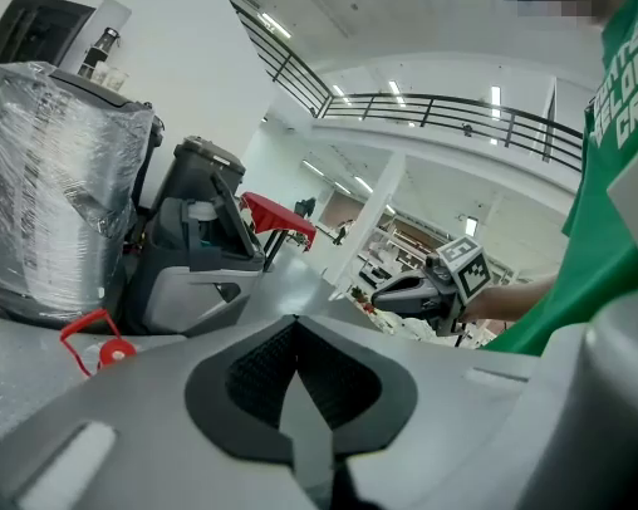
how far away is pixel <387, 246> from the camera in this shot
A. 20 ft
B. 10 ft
B.
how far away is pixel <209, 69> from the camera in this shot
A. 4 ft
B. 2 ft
A.
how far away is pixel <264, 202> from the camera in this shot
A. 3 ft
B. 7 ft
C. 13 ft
B.
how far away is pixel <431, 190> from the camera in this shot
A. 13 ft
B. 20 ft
A.
